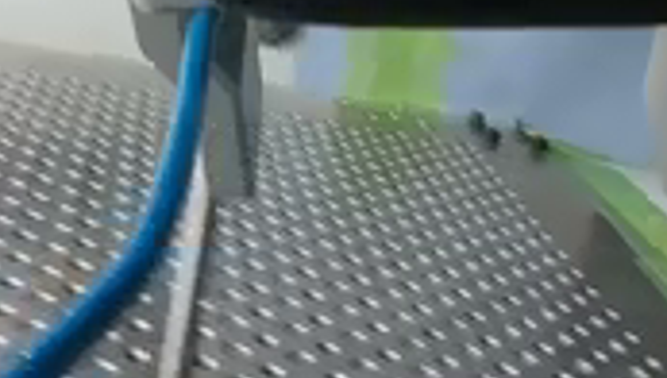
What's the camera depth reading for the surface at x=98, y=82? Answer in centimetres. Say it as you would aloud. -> sixty-two centimetres
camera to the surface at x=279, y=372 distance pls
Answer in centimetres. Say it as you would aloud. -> thirty-five centimetres
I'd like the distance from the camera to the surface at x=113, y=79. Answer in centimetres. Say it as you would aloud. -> sixty-four centimetres
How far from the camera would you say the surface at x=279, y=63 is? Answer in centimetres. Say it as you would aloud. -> one hundred one centimetres
